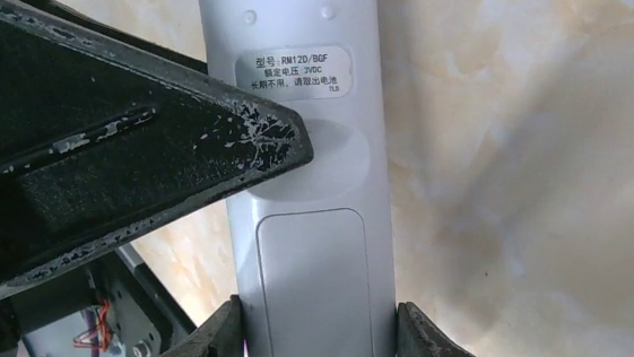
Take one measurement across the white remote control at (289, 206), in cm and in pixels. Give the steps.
Real span ≈ 4.2 cm
Endpoints: (228, 210), (388, 200)
Span in pixels = sqrt((388 - 228)^2 + (210 - 200)^2) = 160 px
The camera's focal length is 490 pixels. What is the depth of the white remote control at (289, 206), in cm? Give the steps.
Depth = focal length * real span / span in pixels = 490 * 4.2 / 160 = 12.9 cm
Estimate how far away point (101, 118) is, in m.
0.105
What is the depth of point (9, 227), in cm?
10.6
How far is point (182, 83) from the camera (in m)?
0.107
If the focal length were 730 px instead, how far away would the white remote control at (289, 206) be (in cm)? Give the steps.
Depth = focal length * real span / span in pixels = 730 * 4.2 / 160 = 19.2 cm
